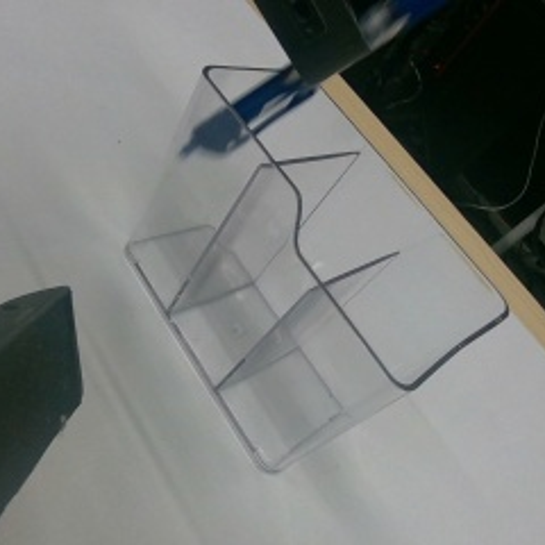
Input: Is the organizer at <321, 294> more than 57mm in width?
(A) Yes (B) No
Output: A
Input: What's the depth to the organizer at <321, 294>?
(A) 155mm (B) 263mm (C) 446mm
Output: A
